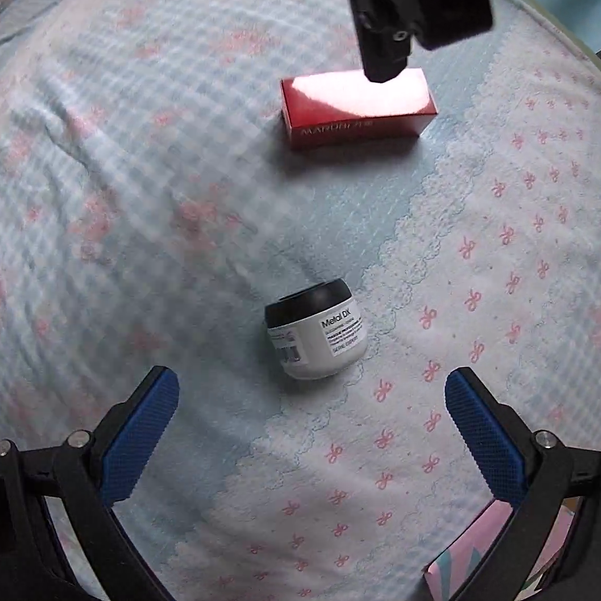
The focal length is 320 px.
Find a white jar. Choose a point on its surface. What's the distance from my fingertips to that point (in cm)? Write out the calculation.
Where the fingertips would meet: at (313, 368), depth ≈ 12.9 cm
White jar: at (317, 337), depth ≈ 16.6 cm
Forward = object depth - fingertip depth = 16.6 - 12.9 = 3.7 cm
Right of the fingertips ≈ 0.3 cm
Down from the fingertips ≈ -0.7 cm
Total distance = sqrt(forward^2 + right^2 + down^2) = sqrt(3.7^2 + 0.3^2 + (-0.7)^2) = 3.8 cm
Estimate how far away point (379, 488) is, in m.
0.207
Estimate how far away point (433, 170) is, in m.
0.222
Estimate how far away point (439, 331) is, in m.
0.216
